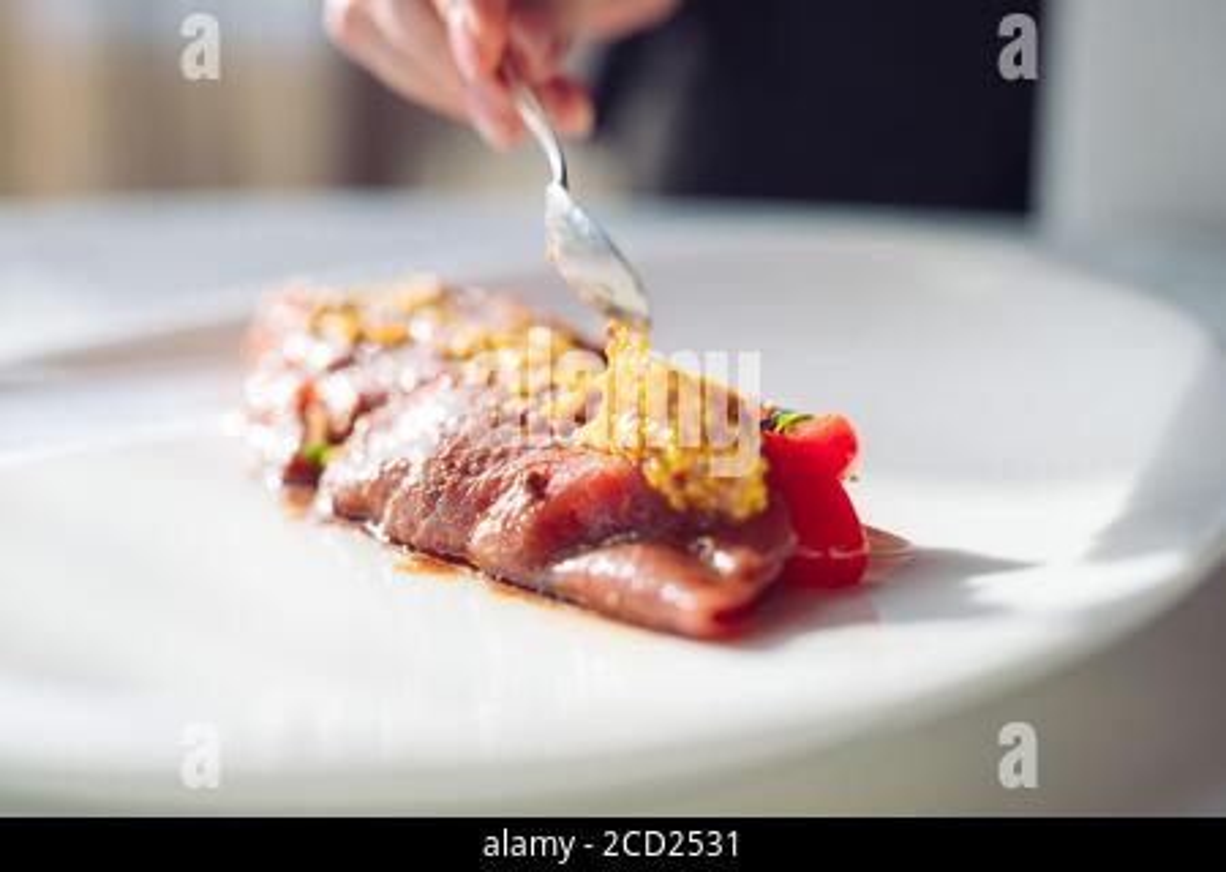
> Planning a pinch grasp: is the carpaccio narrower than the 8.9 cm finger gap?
yes
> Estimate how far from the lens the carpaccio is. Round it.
roughly 66 cm
